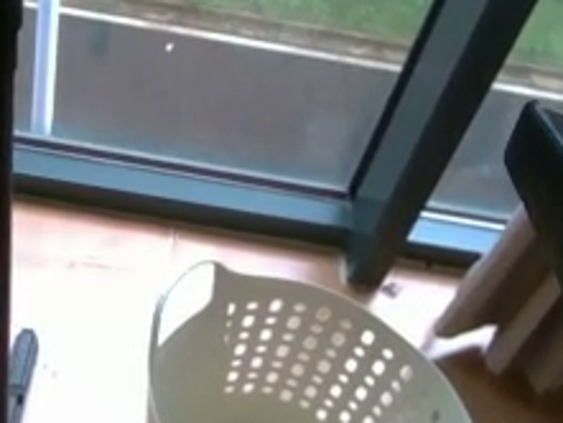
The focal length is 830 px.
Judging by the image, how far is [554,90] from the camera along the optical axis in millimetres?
1660

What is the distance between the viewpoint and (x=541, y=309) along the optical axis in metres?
1.550

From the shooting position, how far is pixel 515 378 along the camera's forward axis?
1.666m

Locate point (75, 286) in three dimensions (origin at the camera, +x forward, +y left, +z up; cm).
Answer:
(150.1, 38.1, -14.0)

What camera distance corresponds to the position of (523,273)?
1.520 metres

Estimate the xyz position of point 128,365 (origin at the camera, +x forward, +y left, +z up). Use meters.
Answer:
(1.426, 0.266, -0.268)

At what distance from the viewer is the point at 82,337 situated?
1.437m

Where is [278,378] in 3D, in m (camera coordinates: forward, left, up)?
(1.389, 0.008, -0.273)

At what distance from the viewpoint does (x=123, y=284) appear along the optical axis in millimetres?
1533

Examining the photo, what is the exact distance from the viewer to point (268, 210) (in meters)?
1.783

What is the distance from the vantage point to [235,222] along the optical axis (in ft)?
5.802

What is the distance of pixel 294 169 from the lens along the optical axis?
73.42 inches
